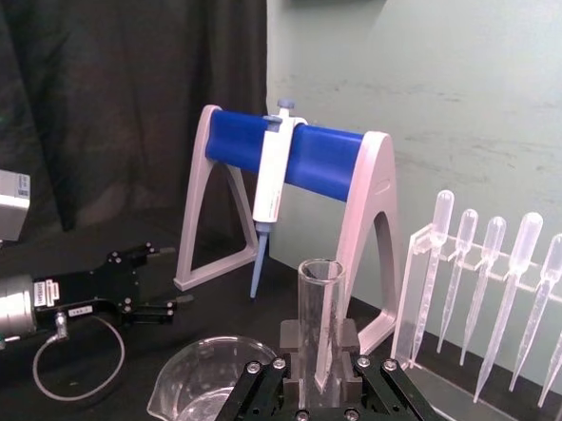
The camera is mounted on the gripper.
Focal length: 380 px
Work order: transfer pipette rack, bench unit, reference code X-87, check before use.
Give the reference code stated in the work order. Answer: X-87
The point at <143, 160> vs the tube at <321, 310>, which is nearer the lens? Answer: That would be the tube at <321, 310>.
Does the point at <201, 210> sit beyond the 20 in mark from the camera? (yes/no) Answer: yes
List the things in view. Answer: A pipette on a stand, a rack of plastic droppers, a clear cylinder, a clear bowl, two robot grippers, a cable and a dark curtain.
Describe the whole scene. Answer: A black gripper in the foreground holds a clear cylinder next to a clear glass bowl on a dark surface. Behind it, a white pipette hangs on a stand with a blue crossbar, and a rack of translucent plastic droppers stands on the right. Another robot gripper with a looped cable is on the left, in front of a dark curtain and a pale wall.
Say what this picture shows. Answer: A robot gripper holds a clear cylindrical vessel on a dark lab bench, with a pipette on a stand and a rack of plastic droppers nearby.
